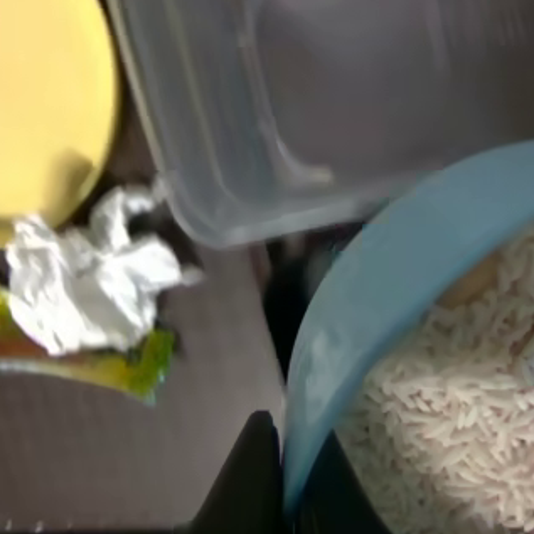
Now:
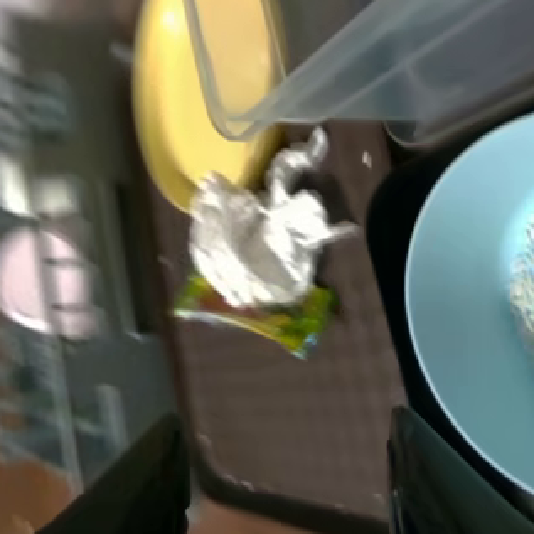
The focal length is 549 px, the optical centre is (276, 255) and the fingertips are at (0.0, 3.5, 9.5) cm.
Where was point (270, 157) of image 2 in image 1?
[97, 192]
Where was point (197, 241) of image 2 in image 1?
[16, 289]
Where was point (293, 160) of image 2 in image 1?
[135, 204]
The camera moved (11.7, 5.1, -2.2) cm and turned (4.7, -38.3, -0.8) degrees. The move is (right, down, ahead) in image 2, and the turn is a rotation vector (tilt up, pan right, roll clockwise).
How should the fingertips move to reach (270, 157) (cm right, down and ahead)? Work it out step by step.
Same point in image 1: (97, 192)
Lens distortion: small
Corrected for the turn = (97, 192) rotated by (-4.7, 38.3, 0.8) degrees = (479, 239)
Shift in x = 479 − 270 = 209 px
Pixels from centre = 479 − 276 = 203 px
Depth = (focal length × move right − pixels from centre × move ahead) ÷ shift = (549 × 11.7 − 203 × (-2.2)) ÷ 209 = (6423.3 − (-446.6)) ÷ 209 = 6869.9 ÷ 209 = 32.9 cm
Right of the camera = (x − centre x) × depth ÷ focal length = (270 − 276) × 32.9 ÷ 549 = -0.4 cm
Down from the camera = (y − centre y) × depth ÷ focal length = (157 − 255) × 32.9 ÷ 549 = -5.9 cm
Offset = (right, down, depth) − fingertips = (-0.4, -5.9, 32.9) − (0.0, 3.5, 9.5) = (-0.4, -9.4, 23.4) cm
Between the fingers? no
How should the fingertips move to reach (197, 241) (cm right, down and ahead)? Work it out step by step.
Same point in image 1: (16, 289)
Lens distortion: small
Corrected for the turn = (16, 289) rotated by (-4.7, 38.3, 0.8) degrees = (401, 331)
Shift in x = 401 − 197 = 204 px
Pixels from centre = 401 − 276 = 125 px
Depth = (focal length × move right − pixels from centre × move ahead) ÷ shift = (549 × 11.7 − 125 × (-2.2)) ÷ 204 = (6423.3 − (-275)) ÷ 204 = 6698.3 ÷ 204 = 32.8 cm
Right of the camera = (x − centre x) × depth ÷ focal length = (197 − 276) × 32.8 ÷ 549 = -4.7 cm
Down from the camera = (y − centre y) × depth ÷ focal length = (241 − 255) × 32.8 ÷ 549 = -0.8 cm
Offset = (right, down, depth) − fingertips = (-4.7, -0.8, 32.8) − (0.0, 3.5, 9.5) = (-4.7, -4.3, 23.3) cm
Between the fingers? no
